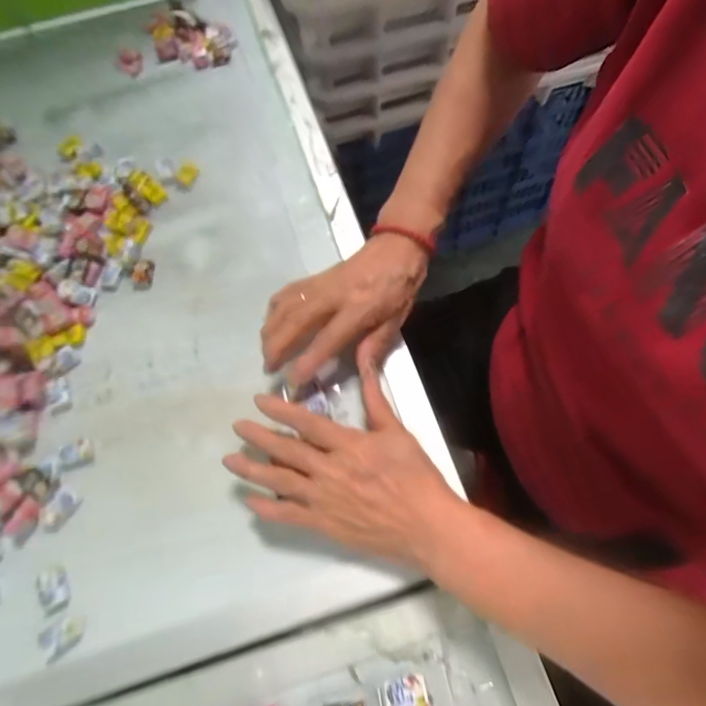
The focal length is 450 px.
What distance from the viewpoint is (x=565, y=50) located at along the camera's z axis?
10.83 inches

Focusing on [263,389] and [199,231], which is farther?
[199,231]

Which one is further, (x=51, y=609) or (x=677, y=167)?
(x=51, y=609)

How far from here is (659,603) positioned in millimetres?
224

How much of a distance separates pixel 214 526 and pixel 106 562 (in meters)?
0.080

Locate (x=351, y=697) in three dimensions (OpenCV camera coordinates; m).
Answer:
(-0.001, 0.216, 0.282)

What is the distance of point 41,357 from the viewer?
0.380 m

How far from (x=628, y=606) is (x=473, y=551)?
3.09 inches

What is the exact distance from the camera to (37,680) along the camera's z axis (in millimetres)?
298

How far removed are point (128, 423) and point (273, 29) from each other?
47.7 centimetres

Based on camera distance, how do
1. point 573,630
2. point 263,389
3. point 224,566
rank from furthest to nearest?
point 263,389 > point 224,566 > point 573,630

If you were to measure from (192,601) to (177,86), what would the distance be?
0.552m

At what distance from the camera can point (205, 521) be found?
33.0cm

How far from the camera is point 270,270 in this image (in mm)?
418

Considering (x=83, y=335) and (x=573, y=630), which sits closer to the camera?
(x=573, y=630)

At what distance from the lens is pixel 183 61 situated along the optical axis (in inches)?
21.30

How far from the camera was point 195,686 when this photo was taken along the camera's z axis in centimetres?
29.7

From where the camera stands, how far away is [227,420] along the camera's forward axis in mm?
357

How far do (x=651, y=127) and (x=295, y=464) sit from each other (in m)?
0.266

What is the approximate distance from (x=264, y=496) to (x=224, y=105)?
443 millimetres

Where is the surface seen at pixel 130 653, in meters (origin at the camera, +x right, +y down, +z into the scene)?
(-0.148, 0.201, 0.300)

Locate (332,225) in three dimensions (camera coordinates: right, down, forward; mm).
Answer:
(-19, -120, 425)

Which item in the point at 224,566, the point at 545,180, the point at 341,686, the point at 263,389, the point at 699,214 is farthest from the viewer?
the point at 545,180
